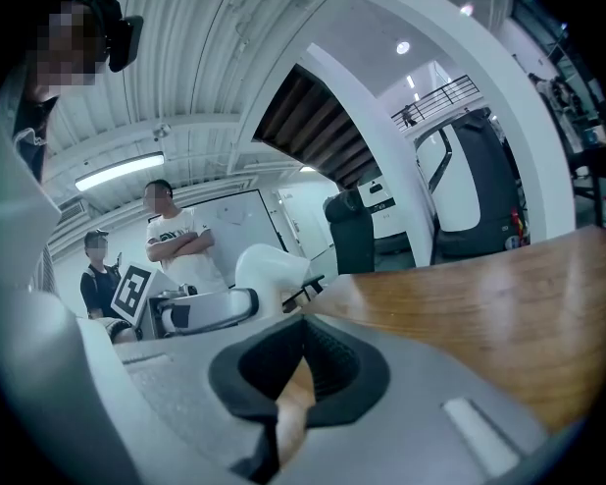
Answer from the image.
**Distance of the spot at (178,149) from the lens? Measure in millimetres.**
1640 millimetres

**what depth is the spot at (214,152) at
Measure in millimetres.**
2121 millimetres

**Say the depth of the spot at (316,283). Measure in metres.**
1.209 metres

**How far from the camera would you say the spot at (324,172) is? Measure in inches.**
114.4 inches

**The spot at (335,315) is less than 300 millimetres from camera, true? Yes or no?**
no

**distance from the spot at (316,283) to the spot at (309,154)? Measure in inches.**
90.0 inches

